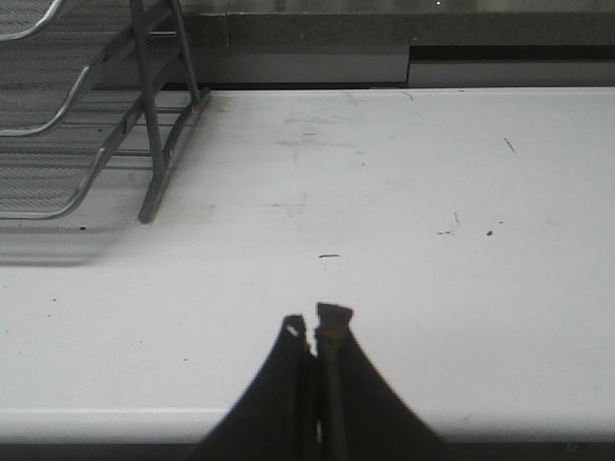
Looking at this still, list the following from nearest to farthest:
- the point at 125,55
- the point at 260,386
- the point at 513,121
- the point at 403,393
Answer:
the point at 260,386 < the point at 403,393 < the point at 125,55 < the point at 513,121

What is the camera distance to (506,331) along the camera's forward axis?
0.328 metres

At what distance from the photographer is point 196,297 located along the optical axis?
355 millimetres

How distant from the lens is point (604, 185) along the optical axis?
0.469 metres

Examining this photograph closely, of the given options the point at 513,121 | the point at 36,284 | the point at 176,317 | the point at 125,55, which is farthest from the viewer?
the point at 513,121

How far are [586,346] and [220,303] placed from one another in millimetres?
229

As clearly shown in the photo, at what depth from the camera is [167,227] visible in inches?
16.61

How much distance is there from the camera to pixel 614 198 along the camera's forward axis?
0.453 m

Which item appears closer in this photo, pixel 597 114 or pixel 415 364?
pixel 415 364

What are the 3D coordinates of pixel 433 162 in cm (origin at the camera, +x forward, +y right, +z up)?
(50.9, 12.4, 6.7)

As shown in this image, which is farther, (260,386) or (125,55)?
(125,55)

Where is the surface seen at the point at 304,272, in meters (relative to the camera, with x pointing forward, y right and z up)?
(0.376, -0.002, -0.030)

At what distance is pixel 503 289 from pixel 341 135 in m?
0.267

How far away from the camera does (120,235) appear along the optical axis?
412 mm

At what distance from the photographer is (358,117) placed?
596 millimetres

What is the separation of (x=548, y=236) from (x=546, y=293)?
7.0cm

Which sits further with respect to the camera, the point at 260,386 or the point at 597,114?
the point at 597,114

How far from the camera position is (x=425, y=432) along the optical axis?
7.2cm

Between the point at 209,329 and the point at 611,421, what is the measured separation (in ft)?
0.757

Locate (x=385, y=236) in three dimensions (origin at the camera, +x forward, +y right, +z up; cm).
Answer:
(40.9, 6.2, -0.5)

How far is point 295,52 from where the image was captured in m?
0.641

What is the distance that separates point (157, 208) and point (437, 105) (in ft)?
1.187

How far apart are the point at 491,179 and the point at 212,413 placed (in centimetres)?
33.0
